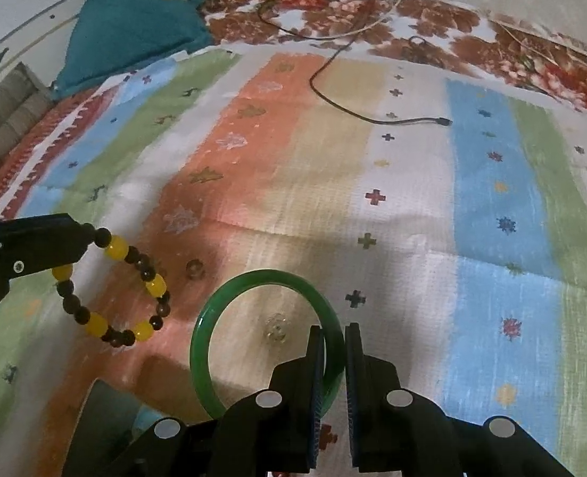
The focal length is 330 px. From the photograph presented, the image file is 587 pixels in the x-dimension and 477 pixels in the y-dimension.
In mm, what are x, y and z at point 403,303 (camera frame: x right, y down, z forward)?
(89, 52, 252)

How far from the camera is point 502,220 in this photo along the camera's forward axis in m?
0.29

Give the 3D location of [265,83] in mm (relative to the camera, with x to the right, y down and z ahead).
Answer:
(-51, -247, 483)

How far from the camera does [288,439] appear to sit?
0.07 metres

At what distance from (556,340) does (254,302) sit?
272 millimetres

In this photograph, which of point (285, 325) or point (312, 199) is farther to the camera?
point (312, 199)

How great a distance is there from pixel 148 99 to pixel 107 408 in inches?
20.08

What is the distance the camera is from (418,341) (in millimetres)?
231

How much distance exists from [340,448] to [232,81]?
0.53 meters

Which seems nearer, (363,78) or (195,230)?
(195,230)

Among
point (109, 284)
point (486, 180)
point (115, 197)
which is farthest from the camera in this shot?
point (115, 197)

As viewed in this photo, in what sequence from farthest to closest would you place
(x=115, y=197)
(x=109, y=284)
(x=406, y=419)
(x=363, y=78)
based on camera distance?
(x=363, y=78) > (x=115, y=197) > (x=109, y=284) > (x=406, y=419)

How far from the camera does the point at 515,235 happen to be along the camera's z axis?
0.28 meters

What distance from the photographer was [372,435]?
6.5cm

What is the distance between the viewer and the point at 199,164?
1.244 ft

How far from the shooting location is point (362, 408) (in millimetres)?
72

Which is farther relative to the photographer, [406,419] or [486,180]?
[486,180]

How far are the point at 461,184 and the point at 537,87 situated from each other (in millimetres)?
436

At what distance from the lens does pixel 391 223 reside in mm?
300

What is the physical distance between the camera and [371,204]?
31.7 cm

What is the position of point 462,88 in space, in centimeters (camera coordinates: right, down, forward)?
(27.7, -26.4, 46.3)

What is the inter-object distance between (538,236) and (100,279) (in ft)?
1.50

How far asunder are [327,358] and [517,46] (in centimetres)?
82.1
